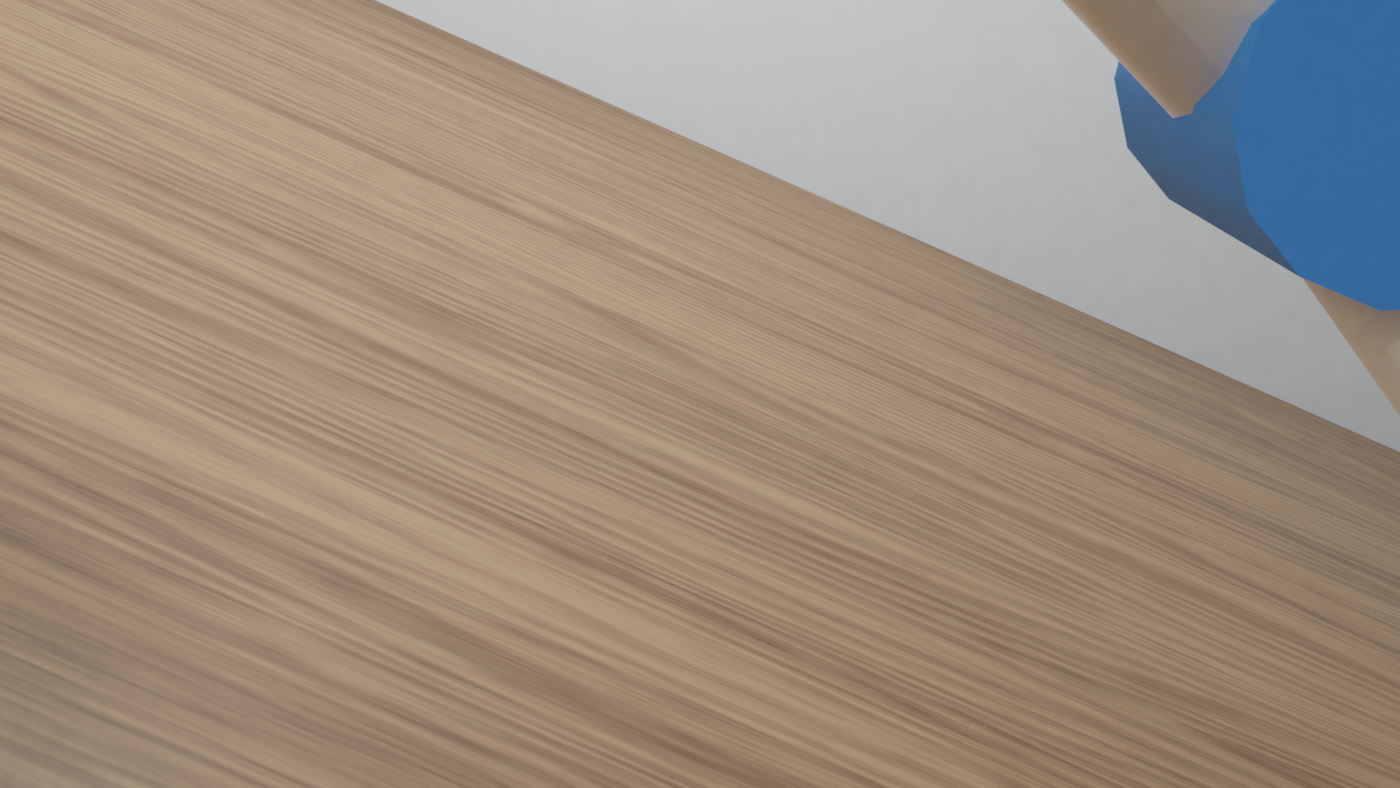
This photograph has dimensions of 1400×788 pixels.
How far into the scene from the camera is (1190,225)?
6.676 feet

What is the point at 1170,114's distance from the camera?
0.748ft

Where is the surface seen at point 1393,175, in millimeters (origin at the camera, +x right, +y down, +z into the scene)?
(107, -34, 199)

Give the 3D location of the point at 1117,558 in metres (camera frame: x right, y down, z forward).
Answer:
(0.325, 0.128, 1.007)

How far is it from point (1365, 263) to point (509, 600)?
0.45m

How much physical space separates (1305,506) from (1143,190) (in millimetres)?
733

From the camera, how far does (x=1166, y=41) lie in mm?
204

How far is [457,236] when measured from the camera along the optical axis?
1082 millimetres

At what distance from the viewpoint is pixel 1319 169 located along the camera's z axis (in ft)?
0.66

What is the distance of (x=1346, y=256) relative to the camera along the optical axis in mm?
204

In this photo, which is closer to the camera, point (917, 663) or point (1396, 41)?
point (1396, 41)

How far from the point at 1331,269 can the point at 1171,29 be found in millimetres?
46

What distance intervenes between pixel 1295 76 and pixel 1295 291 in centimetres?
203.8

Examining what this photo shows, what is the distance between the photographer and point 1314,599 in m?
1.12

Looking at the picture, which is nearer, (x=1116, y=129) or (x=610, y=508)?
(x=610, y=508)

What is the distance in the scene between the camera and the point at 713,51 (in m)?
2.05

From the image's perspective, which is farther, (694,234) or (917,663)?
(694,234)

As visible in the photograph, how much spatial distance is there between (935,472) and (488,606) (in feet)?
1.71

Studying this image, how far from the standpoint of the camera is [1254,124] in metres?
0.20

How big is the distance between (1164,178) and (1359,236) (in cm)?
5.6

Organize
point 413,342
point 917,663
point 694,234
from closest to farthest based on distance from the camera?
point 917,663 < point 413,342 < point 694,234

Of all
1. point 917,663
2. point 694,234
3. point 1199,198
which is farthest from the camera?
point 694,234

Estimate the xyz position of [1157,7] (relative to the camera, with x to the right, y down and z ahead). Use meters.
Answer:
(0.070, -0.059, 0.198)
